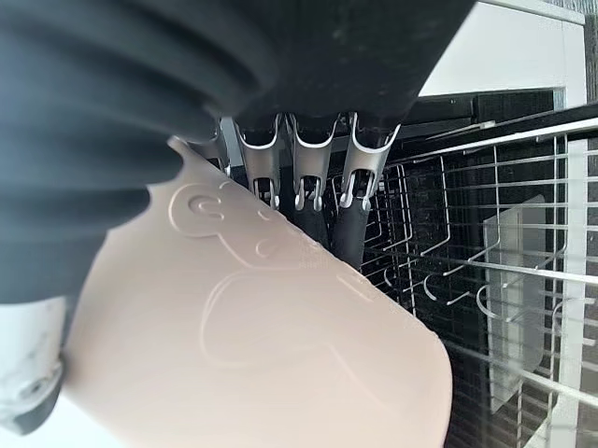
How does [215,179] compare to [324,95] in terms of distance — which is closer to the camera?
[324,95]

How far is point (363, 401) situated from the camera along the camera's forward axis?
9.1cm

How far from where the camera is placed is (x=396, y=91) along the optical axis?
0.253 ft

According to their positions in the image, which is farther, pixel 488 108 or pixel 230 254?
pixel 488 108

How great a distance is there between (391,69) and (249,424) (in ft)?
0.308

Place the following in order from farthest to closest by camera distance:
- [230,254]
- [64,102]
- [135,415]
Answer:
[230,254] > [135,415] > [64,102]

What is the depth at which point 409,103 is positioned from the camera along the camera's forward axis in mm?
85

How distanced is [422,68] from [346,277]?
70 mm

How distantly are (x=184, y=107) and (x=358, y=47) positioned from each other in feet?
0.124

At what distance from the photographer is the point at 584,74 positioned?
1.482ft

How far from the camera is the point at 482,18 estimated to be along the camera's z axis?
327 mm

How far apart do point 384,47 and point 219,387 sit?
8.8 centimetres

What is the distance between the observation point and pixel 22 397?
6.0 centimetres

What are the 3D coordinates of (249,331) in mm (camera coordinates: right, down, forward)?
(-10, 26, 84)

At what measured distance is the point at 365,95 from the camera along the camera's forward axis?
78mm

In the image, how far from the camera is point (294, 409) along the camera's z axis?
82 mm

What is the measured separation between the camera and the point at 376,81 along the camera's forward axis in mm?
72

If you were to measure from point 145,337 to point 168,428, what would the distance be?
0.022 m

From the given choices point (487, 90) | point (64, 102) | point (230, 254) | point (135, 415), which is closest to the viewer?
point (64, 102)

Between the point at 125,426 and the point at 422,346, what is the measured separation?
9.9 centimetres

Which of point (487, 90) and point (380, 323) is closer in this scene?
point (380, 323)

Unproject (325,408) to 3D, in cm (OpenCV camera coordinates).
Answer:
(1.2, 4.9, 8.6)

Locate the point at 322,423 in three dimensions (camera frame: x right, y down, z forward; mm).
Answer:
(11, 52, 84)
